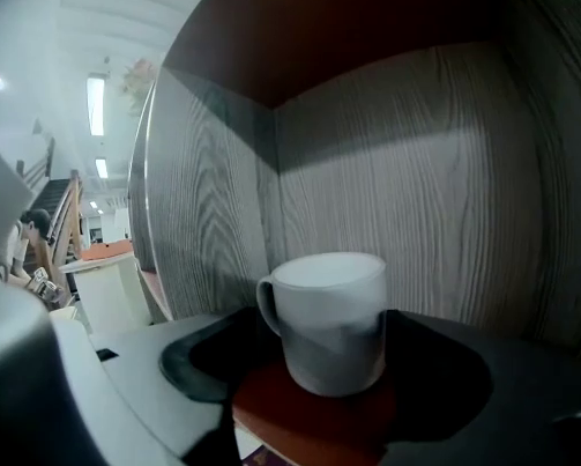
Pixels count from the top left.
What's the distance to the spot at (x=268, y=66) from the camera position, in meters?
0.122
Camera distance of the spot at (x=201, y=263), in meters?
0.135
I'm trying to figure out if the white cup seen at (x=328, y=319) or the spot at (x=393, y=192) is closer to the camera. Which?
white cup seen at (x=328, y=319)
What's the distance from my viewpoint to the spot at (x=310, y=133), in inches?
6.5
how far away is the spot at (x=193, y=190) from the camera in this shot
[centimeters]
13.1
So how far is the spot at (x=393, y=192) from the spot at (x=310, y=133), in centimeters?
10.4
